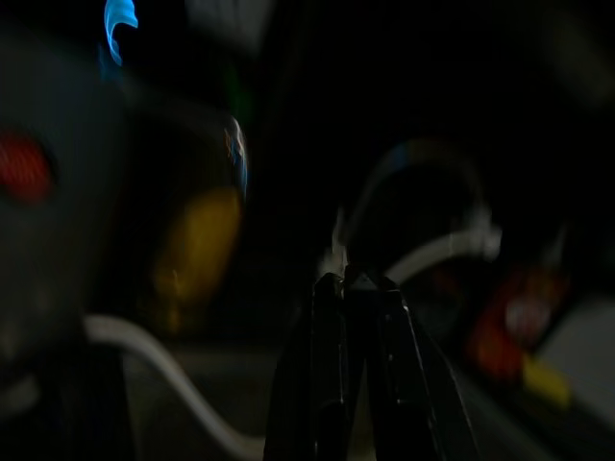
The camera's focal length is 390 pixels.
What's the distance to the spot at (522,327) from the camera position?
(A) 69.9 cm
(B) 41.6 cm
A
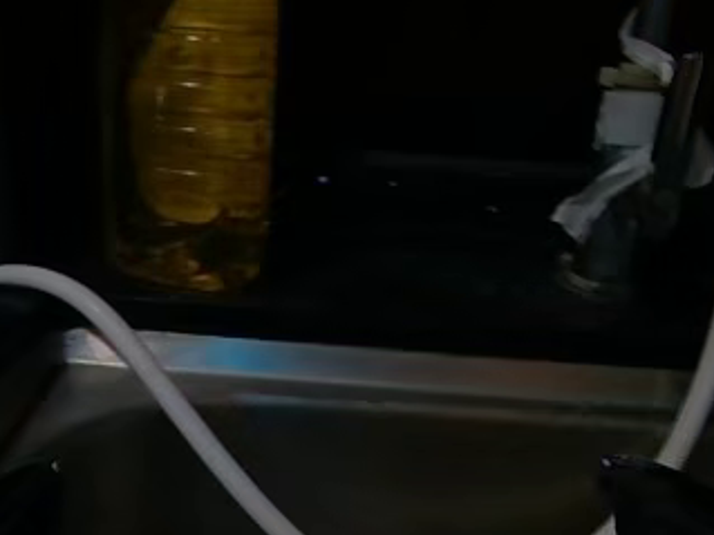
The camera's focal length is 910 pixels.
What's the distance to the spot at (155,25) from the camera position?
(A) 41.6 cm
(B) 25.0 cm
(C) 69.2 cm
A
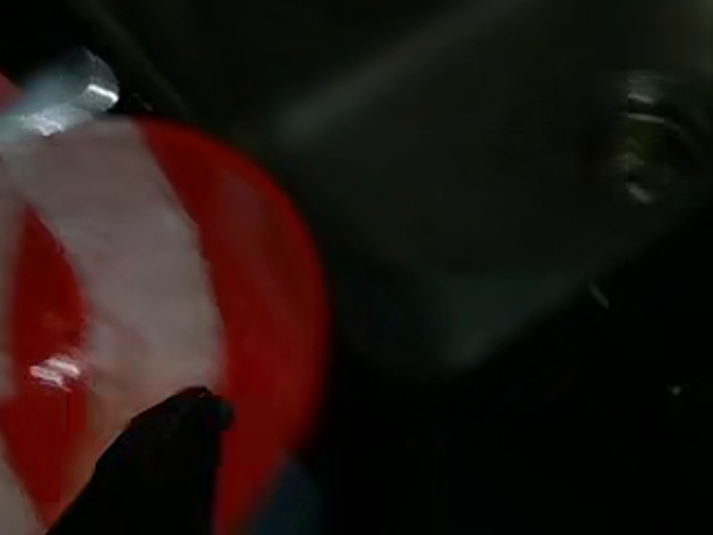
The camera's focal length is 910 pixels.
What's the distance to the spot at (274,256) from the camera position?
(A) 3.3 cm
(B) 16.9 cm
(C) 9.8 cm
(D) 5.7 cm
B
